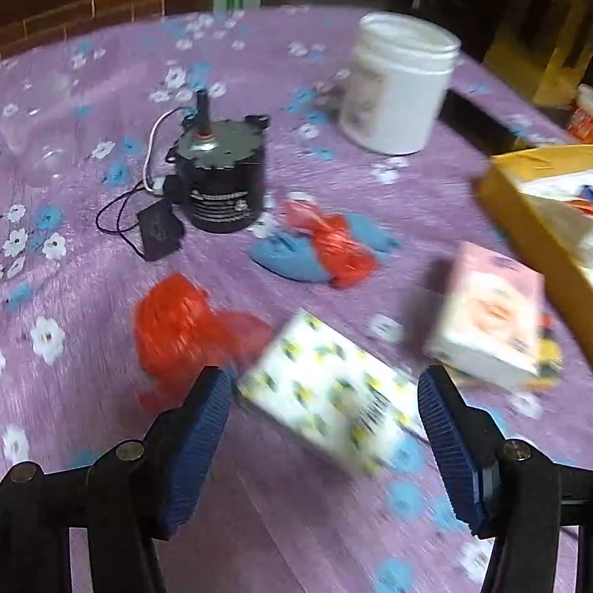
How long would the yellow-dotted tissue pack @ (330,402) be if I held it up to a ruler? Looks like 7.3 cm.
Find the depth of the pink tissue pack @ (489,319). Roughly 17.6 cm from the viewpoint.
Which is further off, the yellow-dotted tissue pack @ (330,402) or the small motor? Farther: the small motor
